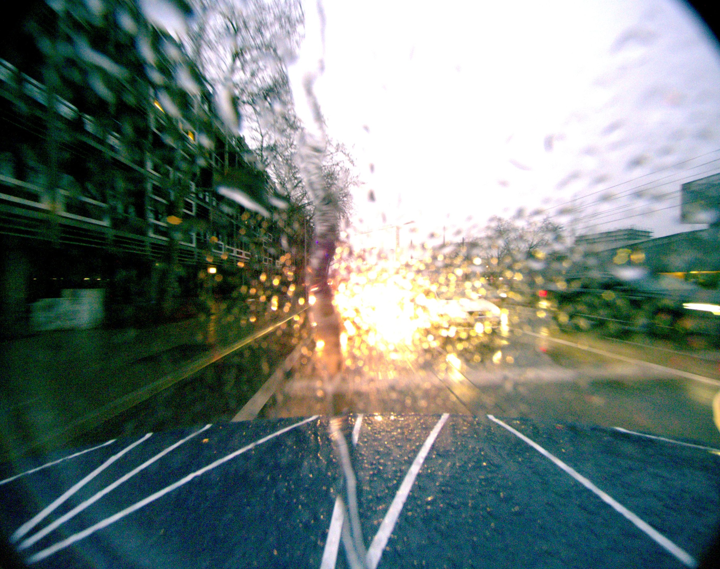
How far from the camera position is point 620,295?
6647 mm

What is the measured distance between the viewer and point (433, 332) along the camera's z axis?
819 centimetres

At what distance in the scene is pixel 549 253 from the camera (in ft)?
230

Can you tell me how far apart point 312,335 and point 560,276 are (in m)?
59.5

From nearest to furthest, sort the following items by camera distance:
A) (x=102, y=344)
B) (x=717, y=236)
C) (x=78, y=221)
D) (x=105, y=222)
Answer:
(x=102, y=344) < (x=78, y=221) < (x=105, y=222) < (x=717, y=236)

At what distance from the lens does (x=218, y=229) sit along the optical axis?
26.3m

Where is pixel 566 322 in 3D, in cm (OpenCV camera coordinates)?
(691, 117, 850)

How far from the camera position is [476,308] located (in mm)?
7738

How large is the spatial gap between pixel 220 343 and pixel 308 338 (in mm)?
2436

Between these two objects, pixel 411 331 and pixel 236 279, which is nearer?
pixel 411 331

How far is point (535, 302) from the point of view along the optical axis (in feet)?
55.1

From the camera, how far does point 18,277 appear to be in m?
10.4

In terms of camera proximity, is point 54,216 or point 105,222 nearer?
point 54,216

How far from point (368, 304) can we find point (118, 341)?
313 inches

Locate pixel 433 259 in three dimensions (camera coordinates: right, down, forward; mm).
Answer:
(9514, -3583, 33200)

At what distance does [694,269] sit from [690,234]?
250 inches

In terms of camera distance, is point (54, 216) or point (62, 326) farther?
point (54, 216)

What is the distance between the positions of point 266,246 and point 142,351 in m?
38.8

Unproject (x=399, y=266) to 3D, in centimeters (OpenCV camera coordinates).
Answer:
(784, -436, 5266)

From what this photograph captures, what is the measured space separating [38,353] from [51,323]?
2919 mm

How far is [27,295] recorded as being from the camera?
1072 centimetres

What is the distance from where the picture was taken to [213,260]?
23242mm

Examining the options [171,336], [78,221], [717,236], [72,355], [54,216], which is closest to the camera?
[72,355]
